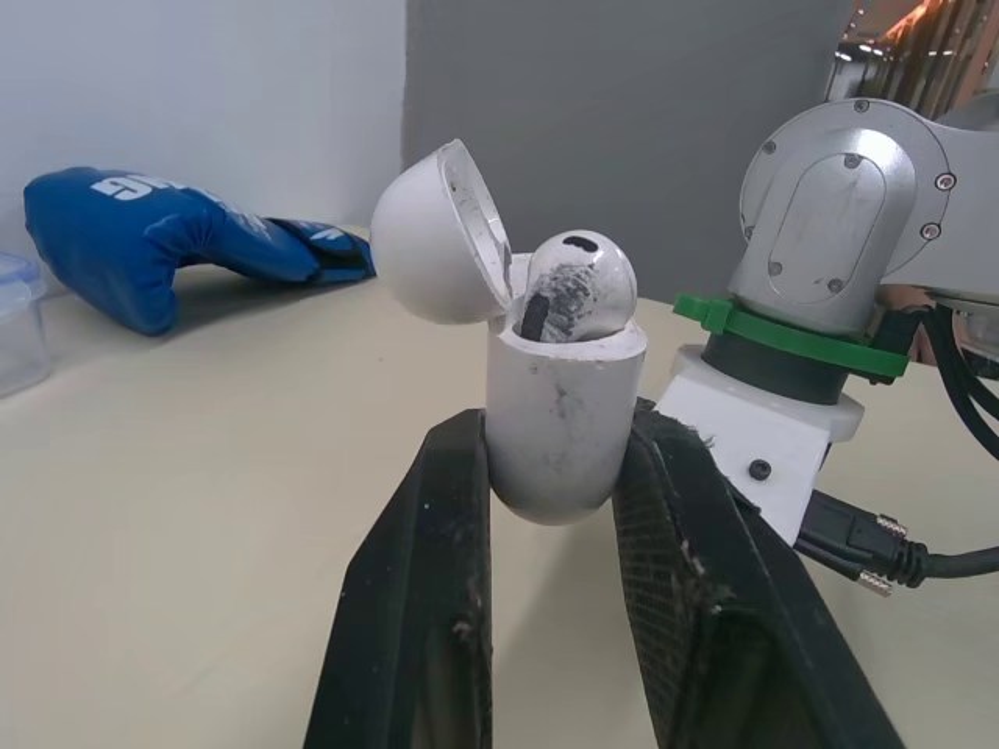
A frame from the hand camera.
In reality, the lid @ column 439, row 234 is 1.7 centimetres wide.
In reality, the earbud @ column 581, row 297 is 1.4 centimetres wide.
